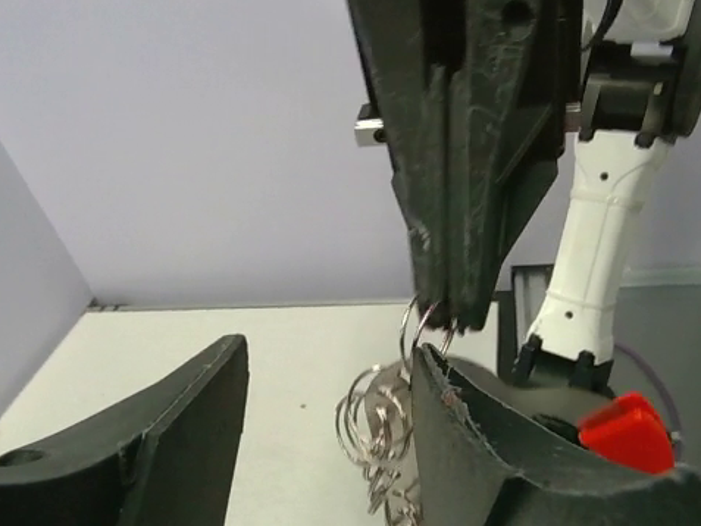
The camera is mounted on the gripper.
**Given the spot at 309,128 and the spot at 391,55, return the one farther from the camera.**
the spot at 309,128

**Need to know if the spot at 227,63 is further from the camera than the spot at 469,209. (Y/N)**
Y

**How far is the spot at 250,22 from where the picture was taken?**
about 69.8 cm

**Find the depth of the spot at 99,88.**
about 79.1 cm

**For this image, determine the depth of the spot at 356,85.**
about 71.9 cm

